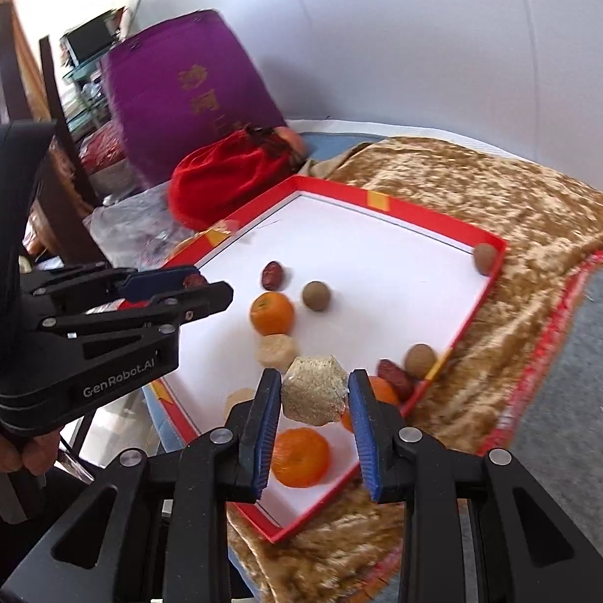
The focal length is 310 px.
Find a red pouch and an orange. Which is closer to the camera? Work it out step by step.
Red pouch: at (220, 177), depth ~ 33.1 cm
Orange: at (272, 315), depth ~ 21.5 cm
Compare the depths: 21.5 < 33.1
Closer: orange
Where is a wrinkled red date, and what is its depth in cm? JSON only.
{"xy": [388, 369], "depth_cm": 18.2}
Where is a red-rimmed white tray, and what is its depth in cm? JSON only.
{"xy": [396, 264], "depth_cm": 25.3}
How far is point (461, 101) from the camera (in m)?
0.325
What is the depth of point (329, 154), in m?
0.448
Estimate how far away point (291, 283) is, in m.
0.268
